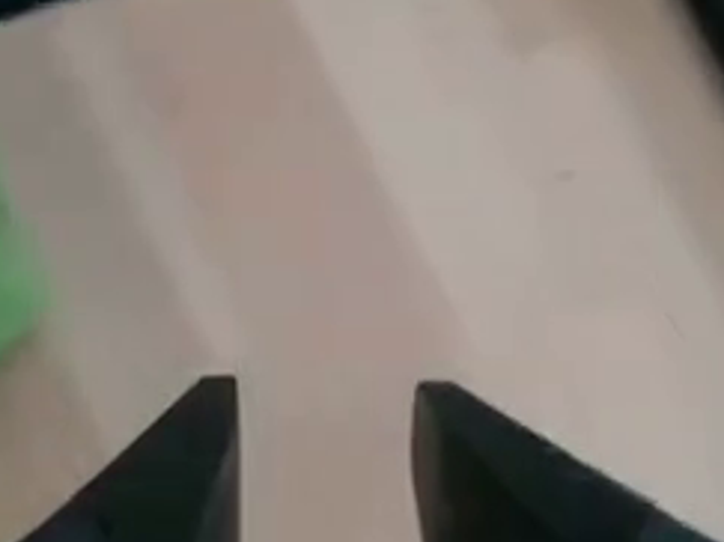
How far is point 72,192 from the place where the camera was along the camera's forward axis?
232 millimetres

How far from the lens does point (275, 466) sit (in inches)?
9.21

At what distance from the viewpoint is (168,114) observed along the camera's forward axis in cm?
24.2

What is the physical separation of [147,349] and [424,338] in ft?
0.23

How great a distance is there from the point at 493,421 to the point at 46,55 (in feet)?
0.60

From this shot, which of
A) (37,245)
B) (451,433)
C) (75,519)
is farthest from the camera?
(37,245)

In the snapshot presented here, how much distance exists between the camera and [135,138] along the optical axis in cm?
23.8

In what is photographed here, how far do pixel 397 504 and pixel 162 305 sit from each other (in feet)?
0.25

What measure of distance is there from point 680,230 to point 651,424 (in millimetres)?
54

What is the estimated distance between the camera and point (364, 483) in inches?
9.44

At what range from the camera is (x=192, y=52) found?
0.807 ft

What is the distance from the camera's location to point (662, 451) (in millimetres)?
264

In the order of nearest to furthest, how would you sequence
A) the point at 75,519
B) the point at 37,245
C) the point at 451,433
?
1. the point at 75,519
2. the point at 451,433
3. the point at 37,245

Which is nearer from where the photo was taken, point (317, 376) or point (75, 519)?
point (75, 519)

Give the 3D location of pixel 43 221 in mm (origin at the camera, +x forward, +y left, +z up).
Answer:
(229, 78, 12)

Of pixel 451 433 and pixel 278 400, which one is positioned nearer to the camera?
pixel 451 433

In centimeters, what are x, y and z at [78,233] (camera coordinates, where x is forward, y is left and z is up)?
(23.1, 7.0, 0.9)

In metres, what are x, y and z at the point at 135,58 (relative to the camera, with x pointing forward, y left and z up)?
(0.242, 0.058, 0.054)

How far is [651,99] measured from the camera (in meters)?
0.28

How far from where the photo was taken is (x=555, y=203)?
26.8 cm

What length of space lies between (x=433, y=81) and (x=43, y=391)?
13.0 centimetres

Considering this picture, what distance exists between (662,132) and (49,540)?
0.804 ft
